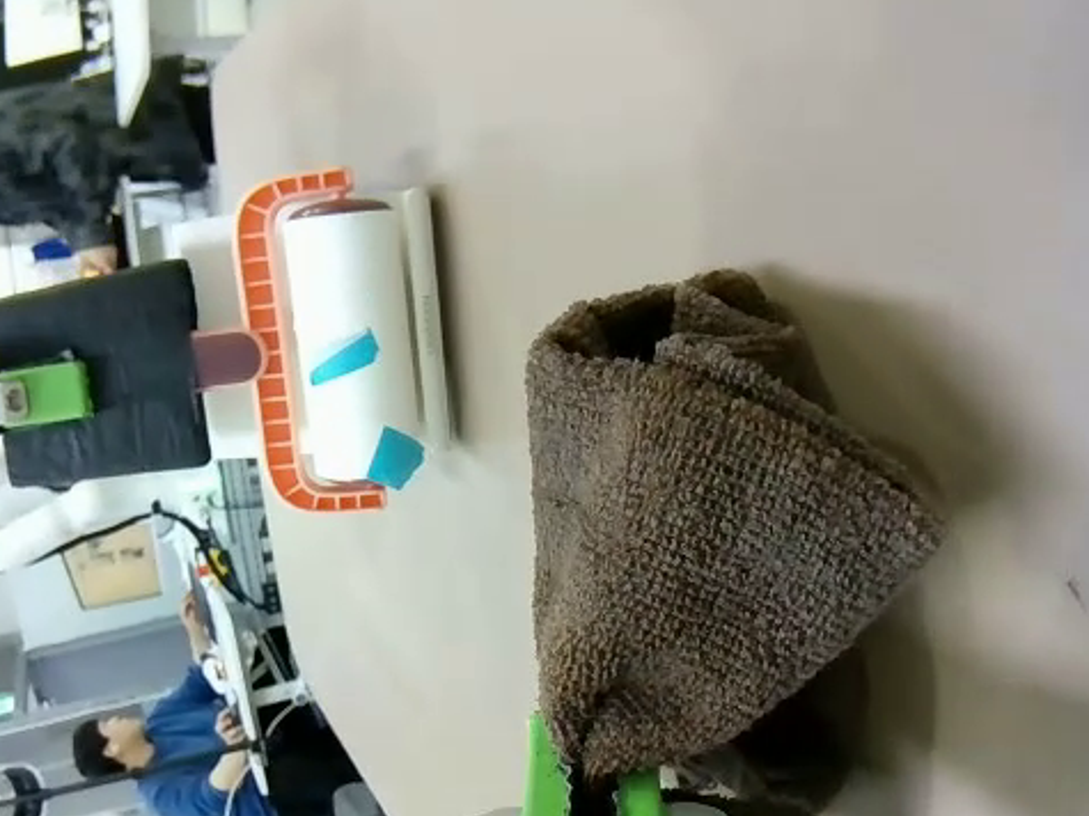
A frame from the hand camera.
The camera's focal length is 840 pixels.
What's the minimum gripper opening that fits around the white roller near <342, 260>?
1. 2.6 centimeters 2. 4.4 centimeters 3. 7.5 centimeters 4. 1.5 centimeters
2
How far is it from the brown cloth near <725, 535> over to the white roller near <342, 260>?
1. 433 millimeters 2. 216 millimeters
2
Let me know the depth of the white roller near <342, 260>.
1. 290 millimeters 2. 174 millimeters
1
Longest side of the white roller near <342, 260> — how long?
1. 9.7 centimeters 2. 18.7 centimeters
1
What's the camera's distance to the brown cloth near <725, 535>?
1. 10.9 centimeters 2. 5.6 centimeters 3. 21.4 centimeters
1
